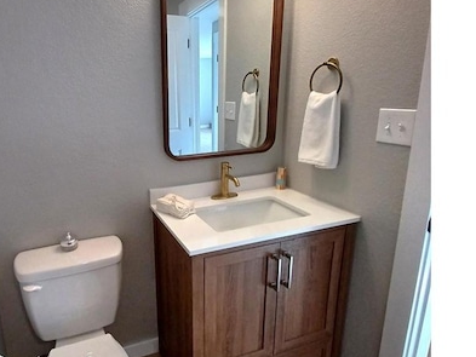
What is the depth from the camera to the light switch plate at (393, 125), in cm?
130.4
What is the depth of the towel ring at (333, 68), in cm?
152.1
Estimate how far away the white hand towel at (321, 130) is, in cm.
157.0
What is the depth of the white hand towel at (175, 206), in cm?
155.5
